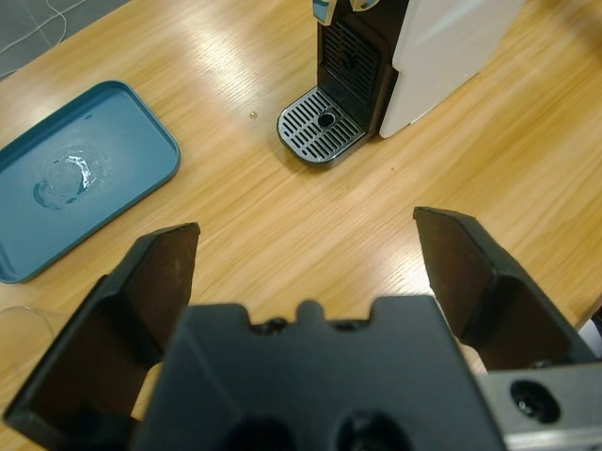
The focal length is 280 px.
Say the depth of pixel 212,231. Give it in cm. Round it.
about 30 centimetres
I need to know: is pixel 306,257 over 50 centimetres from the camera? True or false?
false
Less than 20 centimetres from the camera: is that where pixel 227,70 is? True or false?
false
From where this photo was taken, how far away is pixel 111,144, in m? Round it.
about 0.33 metres
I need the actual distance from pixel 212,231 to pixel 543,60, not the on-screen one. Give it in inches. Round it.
about 19 inches
